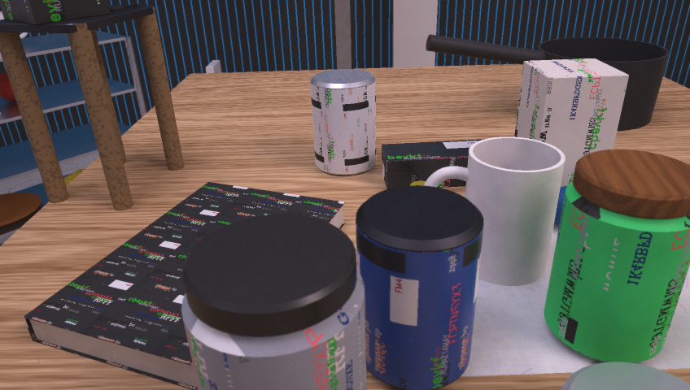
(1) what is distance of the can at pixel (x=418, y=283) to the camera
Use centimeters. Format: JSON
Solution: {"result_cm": 28.2}
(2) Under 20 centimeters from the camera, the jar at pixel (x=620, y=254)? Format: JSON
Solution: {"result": false}
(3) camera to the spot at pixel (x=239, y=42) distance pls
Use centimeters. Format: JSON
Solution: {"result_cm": 262.0}
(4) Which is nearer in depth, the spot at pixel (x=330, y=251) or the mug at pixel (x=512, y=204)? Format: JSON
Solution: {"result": "spot at pixel (x=330, y=251)"}
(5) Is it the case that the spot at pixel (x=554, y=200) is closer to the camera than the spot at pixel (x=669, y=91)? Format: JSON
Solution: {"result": true}
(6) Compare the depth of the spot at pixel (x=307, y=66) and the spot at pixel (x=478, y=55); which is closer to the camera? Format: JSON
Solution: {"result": "spot at pixel (x=478, y=55)"}
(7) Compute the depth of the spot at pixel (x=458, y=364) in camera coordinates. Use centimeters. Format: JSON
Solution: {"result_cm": 32.0}
